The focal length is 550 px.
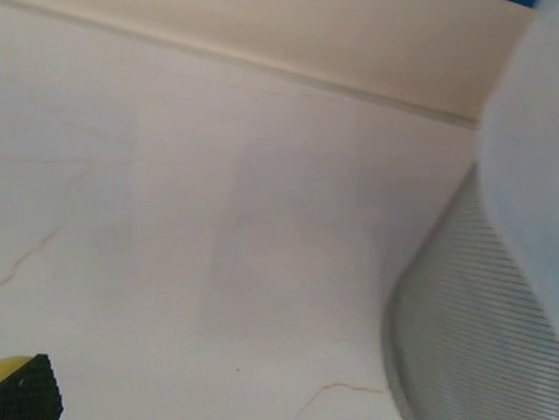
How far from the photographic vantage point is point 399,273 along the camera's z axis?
0.427 m

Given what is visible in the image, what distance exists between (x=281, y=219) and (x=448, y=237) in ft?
0.499

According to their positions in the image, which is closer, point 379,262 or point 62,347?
point 62,347

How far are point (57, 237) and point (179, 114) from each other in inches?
5.98

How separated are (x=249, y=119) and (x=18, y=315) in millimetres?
244

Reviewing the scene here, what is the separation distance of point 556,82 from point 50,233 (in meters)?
0.327

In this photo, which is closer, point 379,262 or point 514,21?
point 379,262

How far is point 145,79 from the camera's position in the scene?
48.9cm

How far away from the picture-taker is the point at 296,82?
535mm

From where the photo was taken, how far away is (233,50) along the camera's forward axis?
1.778 feet

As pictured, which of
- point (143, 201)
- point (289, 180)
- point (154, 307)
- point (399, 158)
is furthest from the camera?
point (399, 158)

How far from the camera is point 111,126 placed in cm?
44.8

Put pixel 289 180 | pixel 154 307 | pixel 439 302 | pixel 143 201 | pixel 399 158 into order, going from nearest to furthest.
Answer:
1. pixel 439 302
2. pixel 154 307
3. pixel 143 201
4. pixel 289 180
5. pixel 399 158

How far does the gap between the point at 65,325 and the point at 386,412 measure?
211mm

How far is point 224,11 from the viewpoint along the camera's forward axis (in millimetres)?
512

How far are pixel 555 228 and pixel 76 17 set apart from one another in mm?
486

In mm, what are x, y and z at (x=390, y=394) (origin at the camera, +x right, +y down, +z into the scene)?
(75, 123, 366)

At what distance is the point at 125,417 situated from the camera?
1.062 feet

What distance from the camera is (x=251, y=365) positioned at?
357 mm

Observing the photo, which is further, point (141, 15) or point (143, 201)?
point (141, 15)

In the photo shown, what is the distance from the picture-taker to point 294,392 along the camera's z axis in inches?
13.89

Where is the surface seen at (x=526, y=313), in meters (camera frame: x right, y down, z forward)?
(0.112, 0.047, 0.241)

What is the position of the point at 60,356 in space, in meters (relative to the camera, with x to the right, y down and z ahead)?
(-0.130, 0.087, 0.335)
